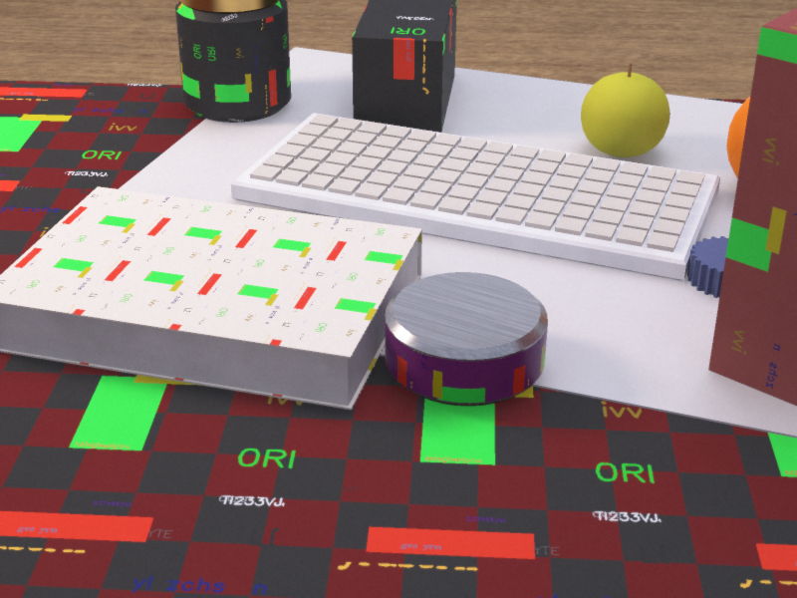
Query: depth of the box at 404,63
Result: The distance between the lens and the box at 404,63 is 919 mm.
Query: depth of the can at 465,338
Result: The distance between the lens and the can at 465,338 is 639 mm.
Query: depth of the keyboard at 488,192
Result: The distance between the lens and the keyboard at 488,192 is 823 mm.
Query: depth of point 779,67
Result: The distance between the lens and point 779,67 is 583 mm.
